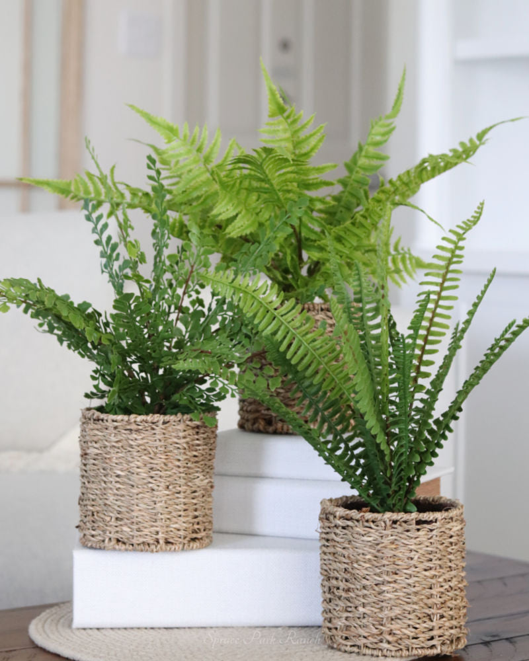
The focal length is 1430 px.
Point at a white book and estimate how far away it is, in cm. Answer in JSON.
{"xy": [202, 585], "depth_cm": 121.9}
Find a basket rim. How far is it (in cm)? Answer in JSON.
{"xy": [391, 515], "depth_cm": 113.1}
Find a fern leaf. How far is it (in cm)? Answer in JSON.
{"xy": [364, 164], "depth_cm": 131.1}
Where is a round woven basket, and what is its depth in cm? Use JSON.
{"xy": [393, 578], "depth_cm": 112.9}
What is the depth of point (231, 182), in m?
1.242
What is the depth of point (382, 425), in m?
1.159
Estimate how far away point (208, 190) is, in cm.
126.5
